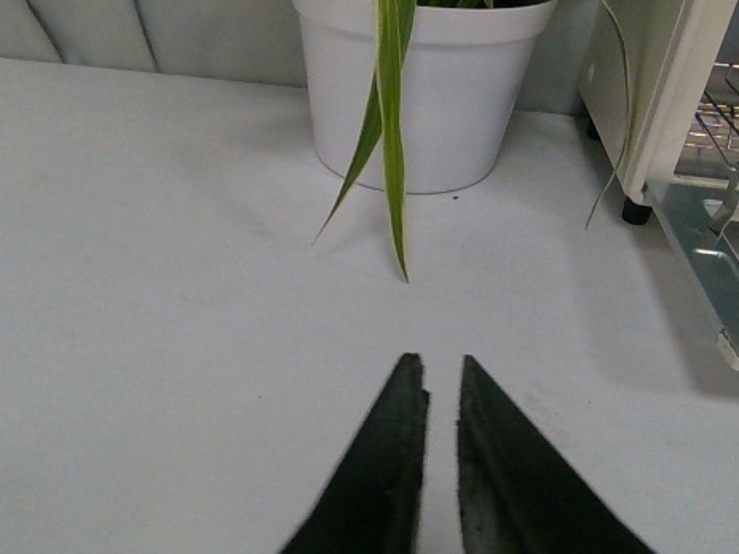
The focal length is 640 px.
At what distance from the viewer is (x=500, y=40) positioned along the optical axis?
1.240 feet

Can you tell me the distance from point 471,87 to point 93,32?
0.398 metres

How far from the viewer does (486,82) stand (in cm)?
40.0

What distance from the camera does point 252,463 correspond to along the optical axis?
0.262m

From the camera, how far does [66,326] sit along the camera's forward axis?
1.059ft

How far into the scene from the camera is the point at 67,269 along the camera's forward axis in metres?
0.363

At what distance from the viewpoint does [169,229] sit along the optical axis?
404 mm

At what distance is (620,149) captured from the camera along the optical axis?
0.421 meters

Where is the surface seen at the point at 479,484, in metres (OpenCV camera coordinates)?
(0.014, 0.027, 0.082)

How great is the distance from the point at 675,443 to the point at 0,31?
0.663m

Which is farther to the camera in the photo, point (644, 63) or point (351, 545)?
point (644, 63)

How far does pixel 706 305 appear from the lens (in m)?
0.295

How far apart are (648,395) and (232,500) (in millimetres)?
198

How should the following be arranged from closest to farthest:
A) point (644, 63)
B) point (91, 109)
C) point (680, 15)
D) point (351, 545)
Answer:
1. point (351, 545)
2. point (680, 15)
3. point (644, 63)
4. point (91, 109)

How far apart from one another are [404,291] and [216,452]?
143mm

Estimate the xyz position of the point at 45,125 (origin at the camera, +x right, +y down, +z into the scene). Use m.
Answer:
(-0.267, -0.125, 0.519)

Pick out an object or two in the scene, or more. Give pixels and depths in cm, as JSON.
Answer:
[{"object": "oven", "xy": [693, 40], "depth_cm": 34.0}]

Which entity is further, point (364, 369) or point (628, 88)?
point (628, 88)
